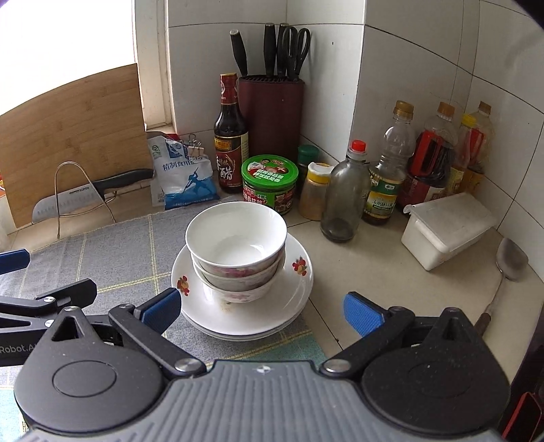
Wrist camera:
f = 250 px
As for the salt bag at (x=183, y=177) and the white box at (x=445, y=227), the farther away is the salt bag.
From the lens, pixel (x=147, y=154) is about 447 mm away.
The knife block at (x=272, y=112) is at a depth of 444 mm.
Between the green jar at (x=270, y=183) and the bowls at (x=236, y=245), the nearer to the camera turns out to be the bowls.
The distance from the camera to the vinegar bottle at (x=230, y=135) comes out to 437 mm.
